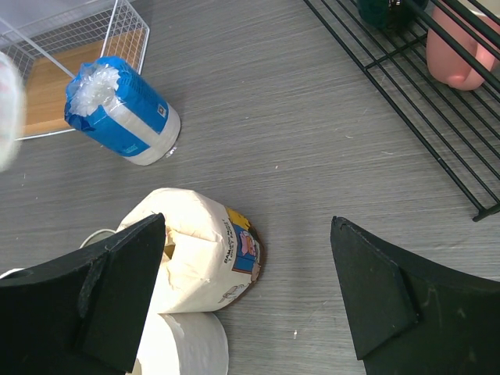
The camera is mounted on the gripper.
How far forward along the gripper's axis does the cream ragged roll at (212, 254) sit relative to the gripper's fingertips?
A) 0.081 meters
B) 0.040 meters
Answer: B
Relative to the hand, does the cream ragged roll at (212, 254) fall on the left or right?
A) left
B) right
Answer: A
